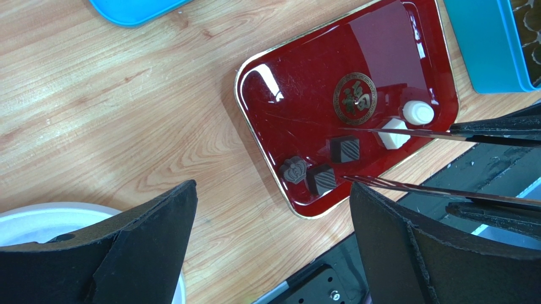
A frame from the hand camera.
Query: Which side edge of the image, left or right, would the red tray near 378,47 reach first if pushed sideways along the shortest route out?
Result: right
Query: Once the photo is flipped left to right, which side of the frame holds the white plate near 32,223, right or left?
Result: right
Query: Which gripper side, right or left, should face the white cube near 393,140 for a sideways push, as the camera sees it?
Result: right
